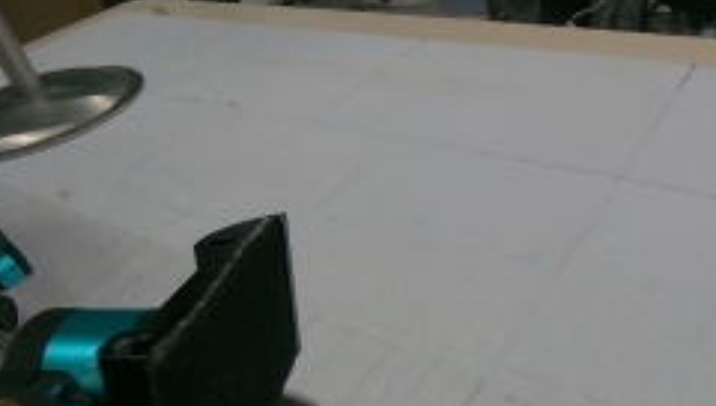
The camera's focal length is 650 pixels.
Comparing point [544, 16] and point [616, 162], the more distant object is point [544, 16].
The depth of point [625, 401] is 19.7 centimeters.
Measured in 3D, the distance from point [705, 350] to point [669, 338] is 1.3 centimeters.
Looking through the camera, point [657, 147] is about 30.7 centimeters away.
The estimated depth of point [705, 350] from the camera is 20.3 centimeters.
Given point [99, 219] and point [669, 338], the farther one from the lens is point [99, 219].
